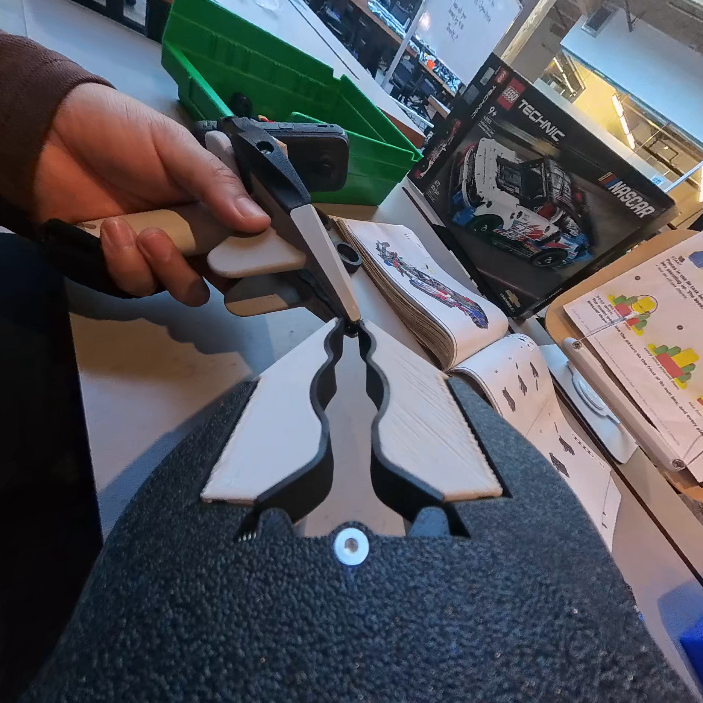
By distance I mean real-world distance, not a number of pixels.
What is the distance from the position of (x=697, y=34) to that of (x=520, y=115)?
6.89 metres

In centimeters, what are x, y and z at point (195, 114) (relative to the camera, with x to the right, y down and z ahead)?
(-18.4, -28.1, 36.2)

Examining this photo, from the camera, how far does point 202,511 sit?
6.1 cm

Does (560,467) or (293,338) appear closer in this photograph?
(293,338)

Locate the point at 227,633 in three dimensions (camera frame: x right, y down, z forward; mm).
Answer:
(-17, 39, 42)

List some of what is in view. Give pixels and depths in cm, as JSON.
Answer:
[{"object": "open instruction book", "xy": [418, 292], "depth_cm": 38.6}, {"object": "green bin", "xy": [274, 81], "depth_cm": 45.1}]

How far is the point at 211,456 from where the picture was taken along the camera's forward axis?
0.07m

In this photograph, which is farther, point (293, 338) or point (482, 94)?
point (482, 94)

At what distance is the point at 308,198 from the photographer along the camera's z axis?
0.15 metres

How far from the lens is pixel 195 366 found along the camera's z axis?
209mm

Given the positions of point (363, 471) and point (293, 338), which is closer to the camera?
point (363, 471)

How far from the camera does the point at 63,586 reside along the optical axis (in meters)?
0.13

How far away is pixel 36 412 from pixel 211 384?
8.4 centimetres

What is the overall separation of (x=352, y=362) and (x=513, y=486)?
229mm

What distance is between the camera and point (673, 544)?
426 millimetres

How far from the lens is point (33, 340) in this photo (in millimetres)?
171

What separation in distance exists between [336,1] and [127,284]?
142.08 inches

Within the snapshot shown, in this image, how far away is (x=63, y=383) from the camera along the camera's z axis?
168 millimetres
